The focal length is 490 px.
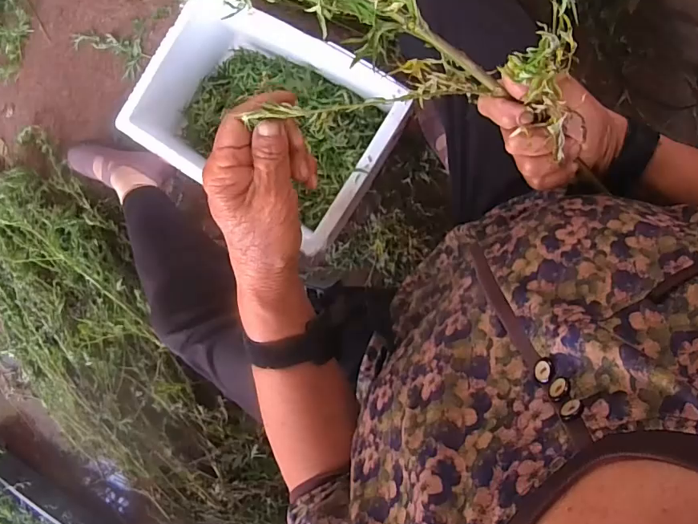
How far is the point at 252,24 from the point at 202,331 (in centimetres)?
64.6

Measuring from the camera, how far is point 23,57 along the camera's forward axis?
3.156 feet

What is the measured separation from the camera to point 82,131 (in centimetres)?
95.3

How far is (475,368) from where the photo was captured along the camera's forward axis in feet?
0.91

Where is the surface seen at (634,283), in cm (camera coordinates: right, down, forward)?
(15.4, 1.3, 22.9)

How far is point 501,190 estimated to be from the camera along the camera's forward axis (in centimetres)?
52.1

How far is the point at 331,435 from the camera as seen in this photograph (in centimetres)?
36.1

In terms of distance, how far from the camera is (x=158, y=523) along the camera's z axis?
101.0 centimetres

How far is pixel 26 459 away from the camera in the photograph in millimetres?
1014

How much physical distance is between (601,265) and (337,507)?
0.23m

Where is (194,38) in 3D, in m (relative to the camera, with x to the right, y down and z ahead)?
(-0.253, -0.388, 0.757)

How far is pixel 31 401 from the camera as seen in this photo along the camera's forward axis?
1012 millimetres

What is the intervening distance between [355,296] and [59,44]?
978mm

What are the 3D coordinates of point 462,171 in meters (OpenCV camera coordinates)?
(0.131, -0.099, 0.541)

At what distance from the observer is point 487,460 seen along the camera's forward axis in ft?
0.73

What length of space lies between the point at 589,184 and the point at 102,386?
34.58 inches
